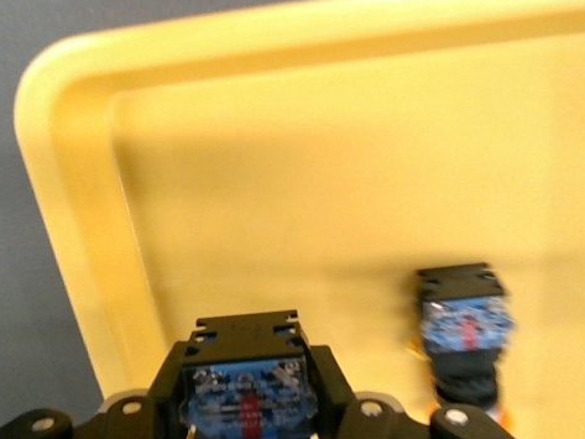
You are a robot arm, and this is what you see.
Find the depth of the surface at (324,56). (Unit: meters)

0.190 m

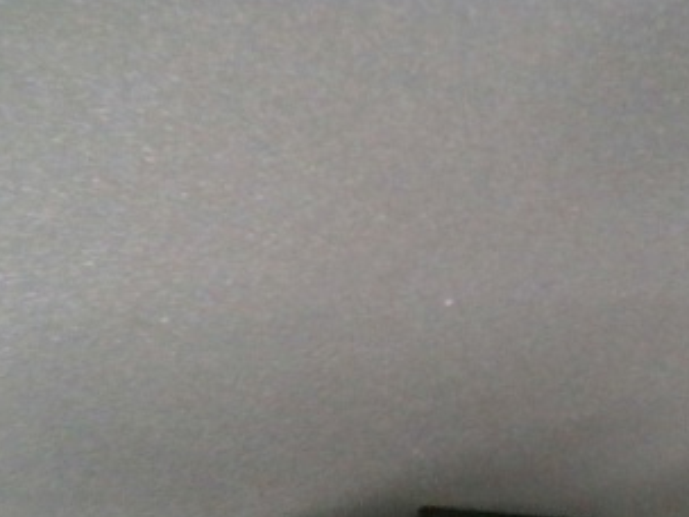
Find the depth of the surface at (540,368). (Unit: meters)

0.144 m

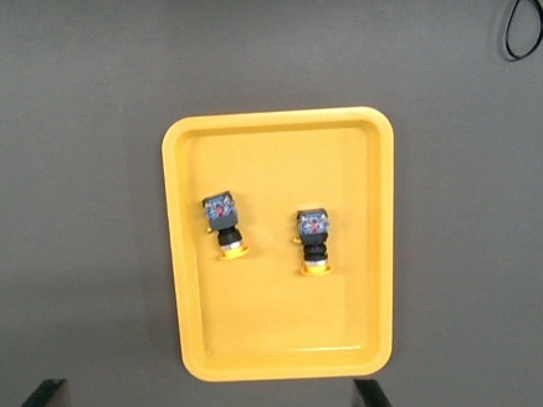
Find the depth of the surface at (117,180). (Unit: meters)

0.585 m

